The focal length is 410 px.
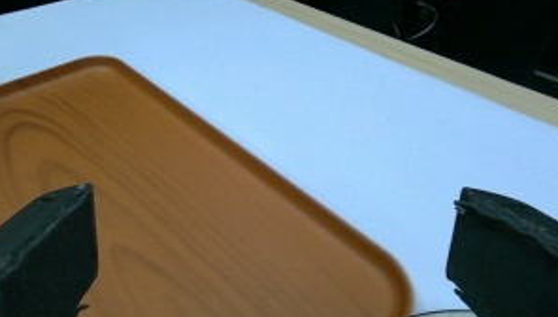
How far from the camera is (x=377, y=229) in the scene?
279 millimetres

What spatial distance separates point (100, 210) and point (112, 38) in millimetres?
286

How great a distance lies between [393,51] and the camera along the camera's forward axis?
52.8 centimetres

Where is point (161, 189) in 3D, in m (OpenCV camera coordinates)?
(-0.085, 0.022, 0.288)

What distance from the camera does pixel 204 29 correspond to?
0.509 m

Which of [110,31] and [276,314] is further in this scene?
[110,31]

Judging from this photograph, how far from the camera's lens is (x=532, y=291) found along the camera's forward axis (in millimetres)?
75

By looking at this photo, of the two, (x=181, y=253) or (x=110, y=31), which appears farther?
(x=110, y=31)

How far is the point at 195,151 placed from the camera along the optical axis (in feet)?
1.056

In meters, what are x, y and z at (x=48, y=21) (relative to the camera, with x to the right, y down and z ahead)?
(-0.300, -0.178, 0.505)

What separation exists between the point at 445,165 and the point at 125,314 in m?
0.259

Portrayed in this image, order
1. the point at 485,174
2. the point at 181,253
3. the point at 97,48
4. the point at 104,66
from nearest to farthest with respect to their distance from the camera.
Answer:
the point at 181,253 < the point at 485,174 < the point at 104,66 < the point at 97,48

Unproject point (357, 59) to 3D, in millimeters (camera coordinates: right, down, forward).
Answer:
(84, -109, 468)

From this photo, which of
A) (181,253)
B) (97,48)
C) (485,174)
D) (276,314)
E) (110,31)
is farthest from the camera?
(110,31)

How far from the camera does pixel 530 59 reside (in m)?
1.418

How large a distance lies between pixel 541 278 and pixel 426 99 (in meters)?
0.360

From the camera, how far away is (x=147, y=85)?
1.244 ft

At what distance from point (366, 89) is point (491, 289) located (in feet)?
1.146

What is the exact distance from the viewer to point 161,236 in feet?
0.838

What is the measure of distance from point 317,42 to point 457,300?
33.8cm

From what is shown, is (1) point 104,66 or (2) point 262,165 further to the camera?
(1) point 104,66

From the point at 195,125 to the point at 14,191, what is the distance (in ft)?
0.482

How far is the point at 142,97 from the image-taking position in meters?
0.377
